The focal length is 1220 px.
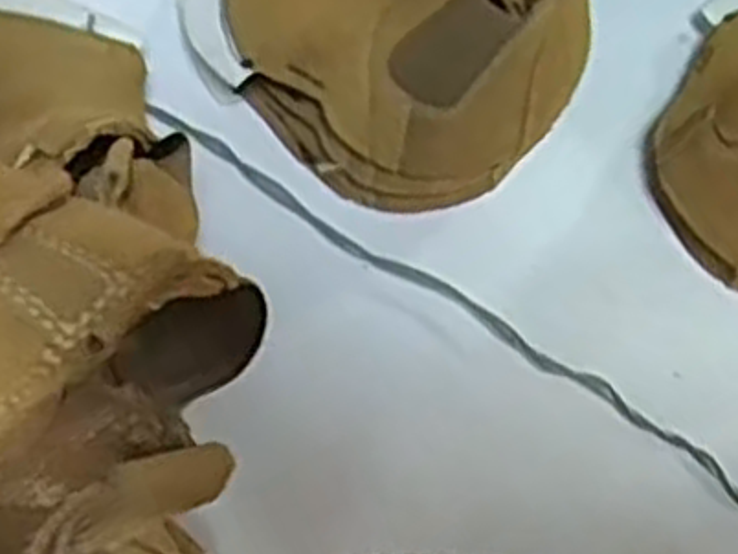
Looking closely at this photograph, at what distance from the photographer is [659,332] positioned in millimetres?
696

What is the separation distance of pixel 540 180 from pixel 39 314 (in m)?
0.581

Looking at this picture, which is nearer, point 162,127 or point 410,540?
point 410,540

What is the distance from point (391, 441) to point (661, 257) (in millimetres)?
194

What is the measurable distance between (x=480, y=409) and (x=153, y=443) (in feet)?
1.466

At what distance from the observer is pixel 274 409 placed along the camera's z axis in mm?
671

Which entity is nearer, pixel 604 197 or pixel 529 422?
pixel 529 422

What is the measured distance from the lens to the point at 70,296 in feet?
0.655

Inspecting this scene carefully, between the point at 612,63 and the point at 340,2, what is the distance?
0.703 feet

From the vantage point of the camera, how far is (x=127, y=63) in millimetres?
693

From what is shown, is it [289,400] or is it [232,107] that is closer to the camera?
[289,400]

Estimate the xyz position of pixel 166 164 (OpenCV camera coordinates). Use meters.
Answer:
(-0.096, -0.053, 0.575)

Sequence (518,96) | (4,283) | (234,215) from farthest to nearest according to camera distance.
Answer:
(234,215) > (518,96) > (4,283)

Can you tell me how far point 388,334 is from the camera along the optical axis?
68.7 centimetres

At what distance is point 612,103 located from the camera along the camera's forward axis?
0.786 meters

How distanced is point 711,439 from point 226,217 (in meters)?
0.299

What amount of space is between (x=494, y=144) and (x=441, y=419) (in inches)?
5.99

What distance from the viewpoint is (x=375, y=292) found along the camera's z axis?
0.701 m

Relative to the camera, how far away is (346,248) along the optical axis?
71.5 cm

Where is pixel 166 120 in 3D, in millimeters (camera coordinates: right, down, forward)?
(-124, -96, 742)

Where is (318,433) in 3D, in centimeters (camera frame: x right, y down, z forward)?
(-2.8, 8.6, 66.8)

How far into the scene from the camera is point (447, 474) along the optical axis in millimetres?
657

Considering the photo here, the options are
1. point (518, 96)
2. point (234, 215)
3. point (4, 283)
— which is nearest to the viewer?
point (4, 283)
